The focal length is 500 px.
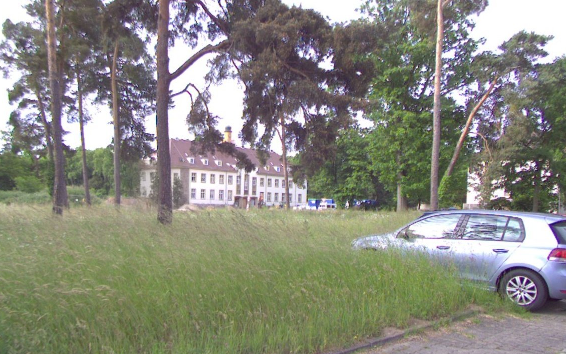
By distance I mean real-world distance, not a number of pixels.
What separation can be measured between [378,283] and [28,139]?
55582mm

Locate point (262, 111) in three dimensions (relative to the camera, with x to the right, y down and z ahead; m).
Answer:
(-0.63, -1.81, 14.46)

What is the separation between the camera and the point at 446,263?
714cm

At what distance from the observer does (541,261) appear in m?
7.73

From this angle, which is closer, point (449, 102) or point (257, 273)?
point (257, 273)

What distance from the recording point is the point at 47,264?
409cm

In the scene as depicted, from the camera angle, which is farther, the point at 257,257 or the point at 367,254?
the point at 367,254

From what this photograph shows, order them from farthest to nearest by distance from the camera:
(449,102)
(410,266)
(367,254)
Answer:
(449,102), (367,254), (410,266)

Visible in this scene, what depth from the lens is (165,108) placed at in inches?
576

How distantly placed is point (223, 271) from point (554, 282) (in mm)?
5303

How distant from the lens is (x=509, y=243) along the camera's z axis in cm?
807

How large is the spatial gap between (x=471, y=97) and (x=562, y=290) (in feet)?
171

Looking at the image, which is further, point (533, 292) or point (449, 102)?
point (449, 102)

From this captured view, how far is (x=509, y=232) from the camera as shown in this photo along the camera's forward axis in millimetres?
8180

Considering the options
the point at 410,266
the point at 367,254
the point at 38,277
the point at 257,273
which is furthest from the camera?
the point at 367,254

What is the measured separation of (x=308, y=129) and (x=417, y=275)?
730 centimetres

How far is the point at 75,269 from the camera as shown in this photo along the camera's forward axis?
393cm

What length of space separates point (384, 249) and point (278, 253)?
207 cm

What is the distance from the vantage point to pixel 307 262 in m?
5.39

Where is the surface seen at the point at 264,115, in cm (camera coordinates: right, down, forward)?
(-55, -169, 1439)

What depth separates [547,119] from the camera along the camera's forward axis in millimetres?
66485

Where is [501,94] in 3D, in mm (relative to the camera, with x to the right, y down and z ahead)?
(23033, -8333, 56573)

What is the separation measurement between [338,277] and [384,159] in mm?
56416
